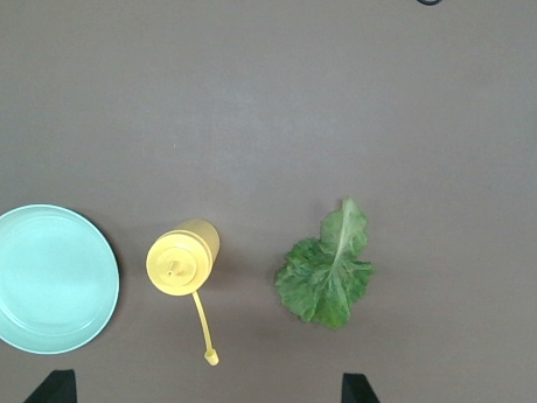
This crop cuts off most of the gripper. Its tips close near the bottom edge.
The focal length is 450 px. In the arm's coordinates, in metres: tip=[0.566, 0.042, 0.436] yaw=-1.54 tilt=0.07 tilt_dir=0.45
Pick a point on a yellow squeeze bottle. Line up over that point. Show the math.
Yellow squeeze bottle: at (182, 256)
Where the gripper would land: (241, 246)
Offset right in the picture ≈ -0.051 m
Offset up in the picture ≈ 0.012 m (measured parallel to the ground, though from here the point appears below the landing spot)
Picture right, in the arm's axes = (cos(yaw), sin(yaw)) = (cos(-1.54), sin(-1.54)) = (0.031, -1.000)
Picture up, in the arm's axes = (-sin(yaw), cos(yaw)) = (1.000, 0.031)
Move = offset right * picture right + offset up * picture up = -0.051 * (0.031, -1.000) + 0.012 * (1.000, 0.031) = (0.010, 0.051) m
Goal = tip + move = (0.566, 0.042) + (0.010, 0.051) = (0.576, 0.093) m
Length of the move = sqrt(0.010^2 + 0.051^2) = 0.052 m
Already lined up (within 0.02 m)? 0.052 >= 0.02, so no
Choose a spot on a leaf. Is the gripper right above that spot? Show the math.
Leaf: at (322, 279)
Where the gripper would land: (241, 246)
Offset right in the picture ≈ 0.106 m
Offset up in the picture ≈ -0.042 m
Picture right, in the arm's axes = (cos(yaw), sin(yaw)) = (cos(-1.54), sin(-1.54)) = (0.031, -1.000)
Picture up, in the arm's axes = (-sin(yaw), cos(yaw)) = (1.000, 0.031)
Move = offset right * picture right + offset up * picture up = 0.106 * (0.031, -1.000) + (-0.042) * (1.000, 0.031) = (-0.039, -0.107) m
Goal = tip + move = (0.566, 0.042) + (-0.039, -0.107) = (0.527, -0.065) m
Length of the move = sqrt((-0.039)^2 + (-0.107)^2) = 0.114 m
Lined up (within 0.02 m)? 0.114 >= 0.02, so no
